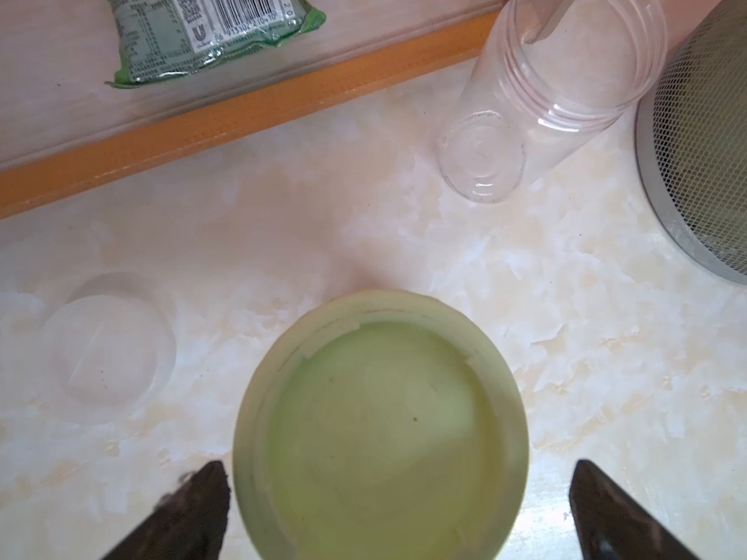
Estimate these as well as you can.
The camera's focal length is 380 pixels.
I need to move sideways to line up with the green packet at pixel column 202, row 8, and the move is 107 millimetres to the left.
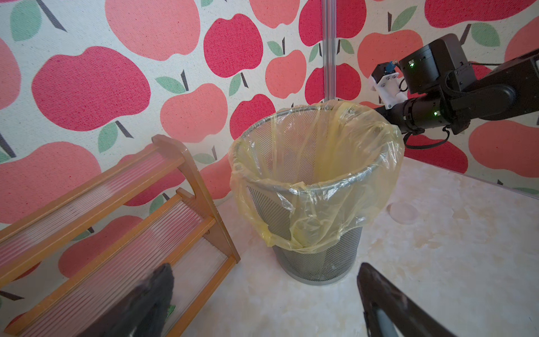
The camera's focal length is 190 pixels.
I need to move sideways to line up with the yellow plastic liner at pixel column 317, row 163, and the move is 118 millimetres to the right.
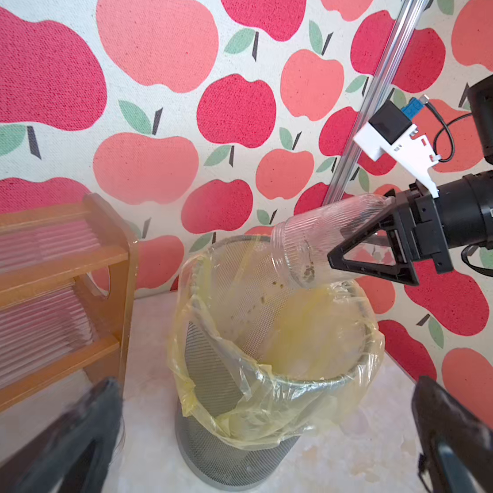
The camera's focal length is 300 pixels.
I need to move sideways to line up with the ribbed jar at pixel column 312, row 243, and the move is 46 millimetres to the right.
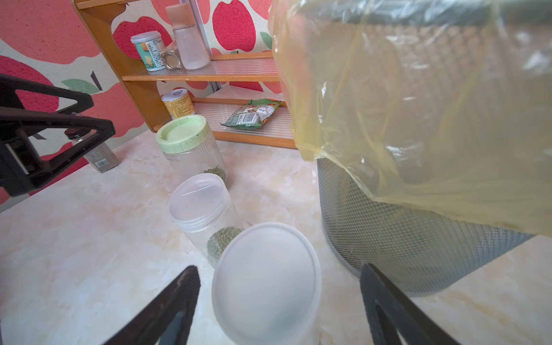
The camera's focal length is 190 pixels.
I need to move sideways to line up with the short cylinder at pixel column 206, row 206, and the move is 72 millimetres to the left.
